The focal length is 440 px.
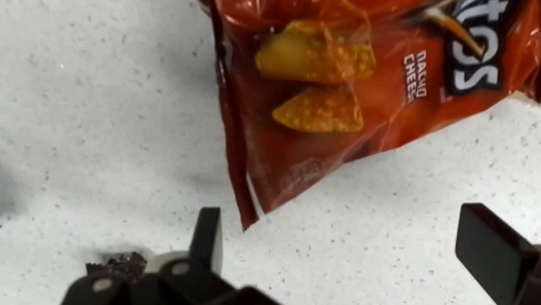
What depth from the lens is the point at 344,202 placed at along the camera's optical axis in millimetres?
232

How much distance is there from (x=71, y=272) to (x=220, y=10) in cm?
18.1

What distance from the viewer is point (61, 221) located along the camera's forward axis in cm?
24.0

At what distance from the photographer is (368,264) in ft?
0.81

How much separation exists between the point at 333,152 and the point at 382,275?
0.10 m

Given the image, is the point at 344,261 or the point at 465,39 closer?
the point at 465,39

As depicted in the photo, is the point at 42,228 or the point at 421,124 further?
the point at 42,228

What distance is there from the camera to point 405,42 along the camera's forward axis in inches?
6.83

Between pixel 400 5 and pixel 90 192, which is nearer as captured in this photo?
pixel 400 5

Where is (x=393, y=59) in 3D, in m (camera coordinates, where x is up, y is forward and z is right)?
(0.036, 0.175, 0.047)

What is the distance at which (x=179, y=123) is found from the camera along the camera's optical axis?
0.22 metres

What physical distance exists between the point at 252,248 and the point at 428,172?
0.10 m

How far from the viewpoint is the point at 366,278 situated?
0.25 metres

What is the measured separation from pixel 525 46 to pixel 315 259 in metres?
0.14

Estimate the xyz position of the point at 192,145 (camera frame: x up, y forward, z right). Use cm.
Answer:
(0.4, 22.0, -3.9)

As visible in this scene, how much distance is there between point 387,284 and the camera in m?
0.25

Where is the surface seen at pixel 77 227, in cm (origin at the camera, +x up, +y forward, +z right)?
(-4.2, 24.1, -10.7)

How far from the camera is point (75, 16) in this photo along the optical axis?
0.649 ft

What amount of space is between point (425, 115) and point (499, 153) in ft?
0.19

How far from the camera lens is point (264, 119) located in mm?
180
